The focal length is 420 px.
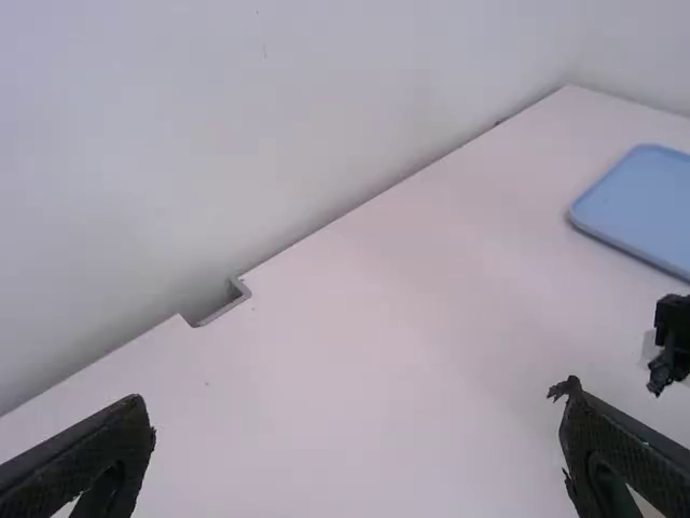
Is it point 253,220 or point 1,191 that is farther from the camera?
point 253,220

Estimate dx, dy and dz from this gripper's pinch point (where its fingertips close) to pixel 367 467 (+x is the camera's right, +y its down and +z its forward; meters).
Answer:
(0.009, 0.113, 0.207)

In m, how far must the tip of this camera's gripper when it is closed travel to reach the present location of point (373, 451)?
0.241

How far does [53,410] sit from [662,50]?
0.970 m

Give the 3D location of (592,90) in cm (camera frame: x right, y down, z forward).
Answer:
(46.6, -33.8, 81.5)

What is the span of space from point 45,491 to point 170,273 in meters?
0.365

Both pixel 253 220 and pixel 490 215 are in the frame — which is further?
pixel 490 215

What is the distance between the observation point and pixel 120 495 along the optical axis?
83mm

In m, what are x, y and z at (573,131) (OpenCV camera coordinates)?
(0.359, -0.217, 0.686)

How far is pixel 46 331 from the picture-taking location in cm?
34.6

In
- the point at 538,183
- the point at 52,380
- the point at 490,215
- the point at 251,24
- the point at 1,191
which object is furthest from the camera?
the point at 538,183

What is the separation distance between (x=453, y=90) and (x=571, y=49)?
1.196 feet

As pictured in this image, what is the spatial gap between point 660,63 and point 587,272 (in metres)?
0.519

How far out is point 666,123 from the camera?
0.708 metres

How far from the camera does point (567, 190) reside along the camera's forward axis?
561 mm

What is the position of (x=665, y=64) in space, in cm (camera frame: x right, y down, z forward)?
(52.9, -33.7, 70.8)

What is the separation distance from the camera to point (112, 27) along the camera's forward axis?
273 mm

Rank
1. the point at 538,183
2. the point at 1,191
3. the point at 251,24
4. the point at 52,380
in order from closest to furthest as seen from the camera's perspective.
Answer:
the point at 1,191
the point at 251,24
the point at 52,380
the point at 538,183

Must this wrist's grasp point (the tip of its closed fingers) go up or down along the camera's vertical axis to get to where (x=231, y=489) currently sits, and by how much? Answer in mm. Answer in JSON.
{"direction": "down", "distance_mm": 123}

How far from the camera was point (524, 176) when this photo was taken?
0.586 m

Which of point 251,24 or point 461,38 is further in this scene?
point 461,38

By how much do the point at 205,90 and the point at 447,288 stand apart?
0.288 metres

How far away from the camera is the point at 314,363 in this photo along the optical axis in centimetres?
36.6

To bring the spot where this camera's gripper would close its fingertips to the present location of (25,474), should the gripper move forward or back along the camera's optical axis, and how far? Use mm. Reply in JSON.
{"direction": "back", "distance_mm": 33}

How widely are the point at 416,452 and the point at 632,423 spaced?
0.854ft

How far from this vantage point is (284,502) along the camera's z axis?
0.937ft

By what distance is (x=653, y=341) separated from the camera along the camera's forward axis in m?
0.237
